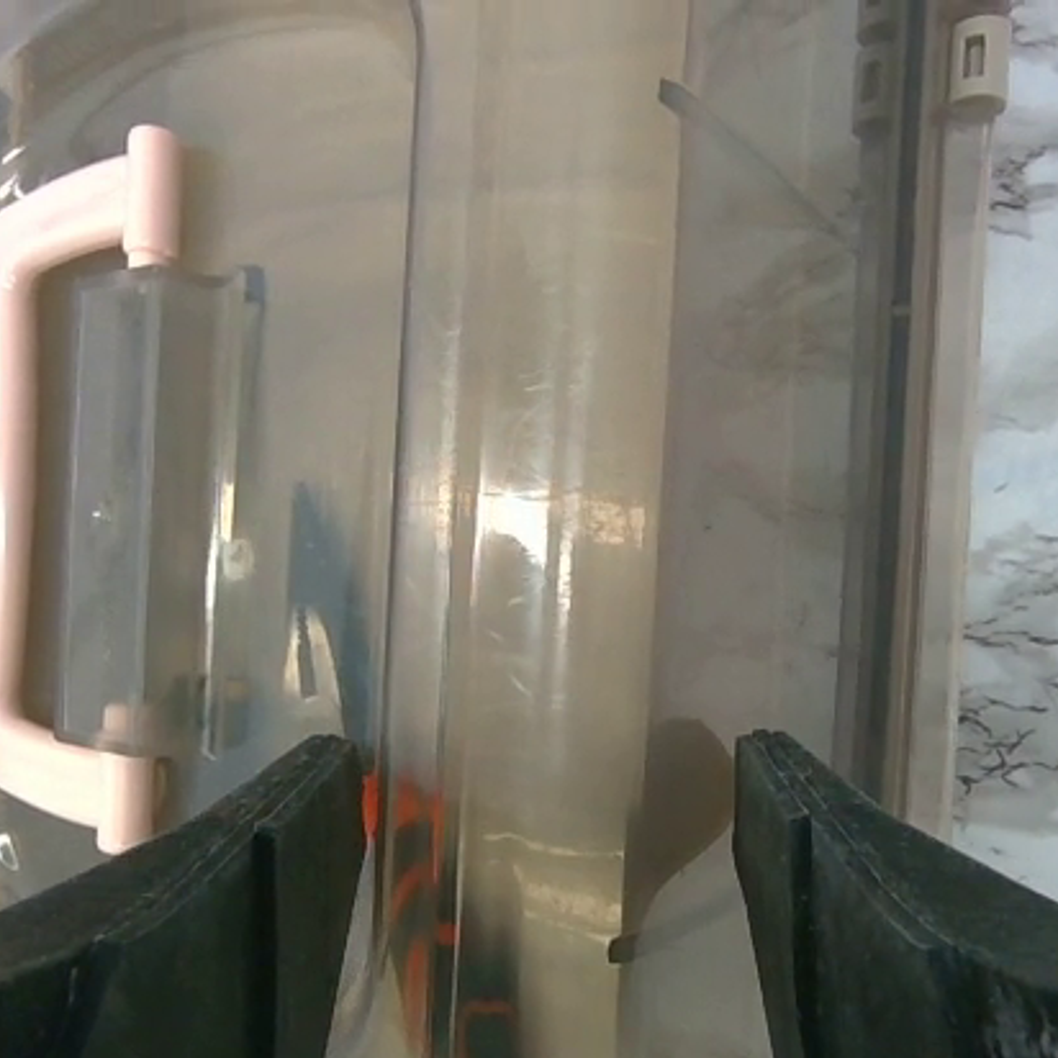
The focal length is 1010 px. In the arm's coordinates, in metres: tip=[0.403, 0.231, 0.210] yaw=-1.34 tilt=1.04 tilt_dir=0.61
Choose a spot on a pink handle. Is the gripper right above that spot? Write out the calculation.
Pink handle: at (111, 204)
Spot straight below the gripper: (548, 754)
Gap right in the image ≈ -0.076 m
Gap up in the image ≈ 0.095 m
Image right, in the arm's axes = (cos(yaw), sin(yaw)) = (cos(-1.34), sin(-1.34)) = (0.229, -0.973)
Image up, in the arm's axes = (-sin(yaw), cos(yaw)) = (0.973, 0.229)
Move = gap right * image right + gap up * image up = -0.076 * (0.229, -0.973) + 0.095 * (0.973, 0.229) = (0.075, 0.096) m
Goal = tip + move = (0.403, 0.231) + (0.075, 0.096) = (0.478, 0.327) m
Distance to move = sqrt(0.075^2 + 0.096^2) = 0.122 m
Lined up (within 0.02 m)? 0.122 >= 0.02, so no
